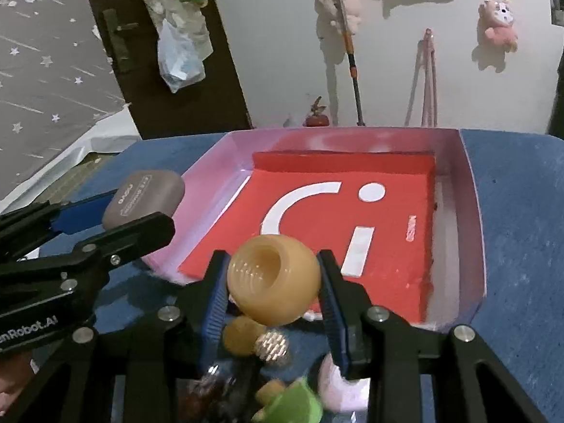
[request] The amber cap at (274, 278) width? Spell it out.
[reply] three centimetres
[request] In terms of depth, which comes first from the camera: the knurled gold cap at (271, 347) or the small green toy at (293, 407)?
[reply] the small green toy
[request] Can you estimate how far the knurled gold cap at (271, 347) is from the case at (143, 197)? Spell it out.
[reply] fourteen centimetres
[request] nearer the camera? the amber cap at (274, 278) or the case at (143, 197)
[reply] the amber cap
